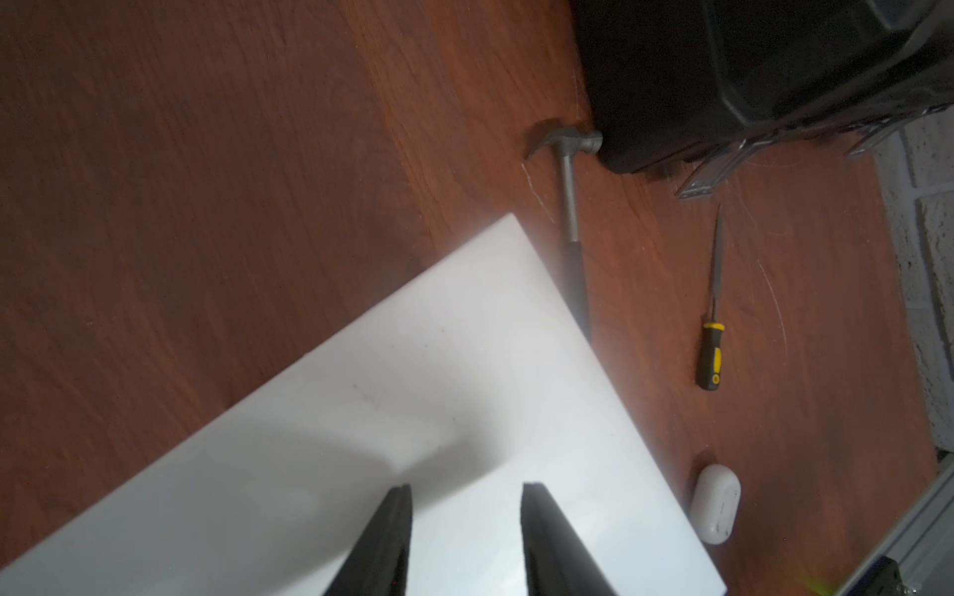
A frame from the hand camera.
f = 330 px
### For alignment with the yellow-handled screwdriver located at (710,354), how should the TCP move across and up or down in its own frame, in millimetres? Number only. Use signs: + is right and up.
[230, -98]

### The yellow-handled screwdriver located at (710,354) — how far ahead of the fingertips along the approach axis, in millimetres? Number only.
201

